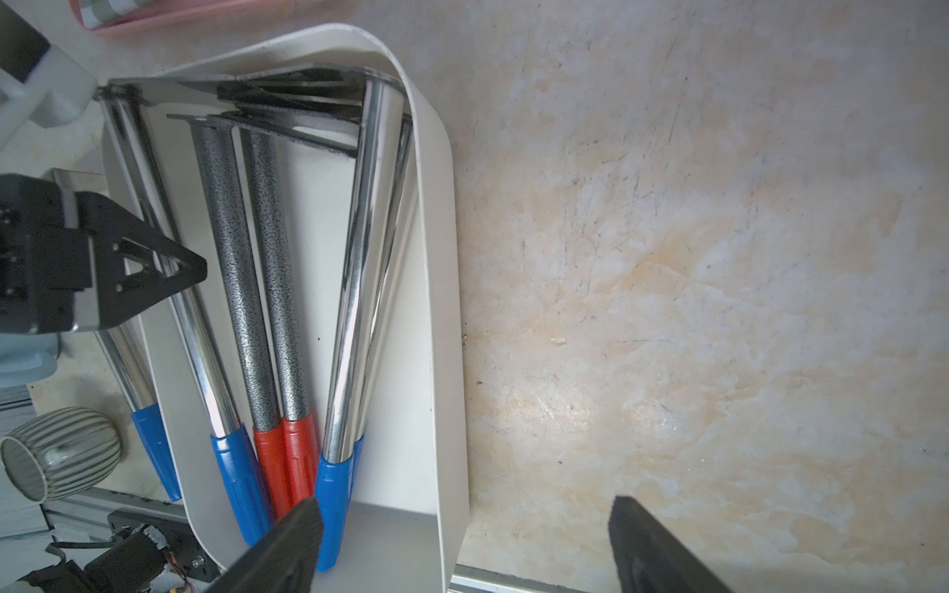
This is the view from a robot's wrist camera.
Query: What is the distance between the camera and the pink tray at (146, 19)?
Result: 28.7 centimeters.
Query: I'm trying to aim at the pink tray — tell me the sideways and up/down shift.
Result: I'd say 28.2 centimeters left and 17.1 centimeters up.
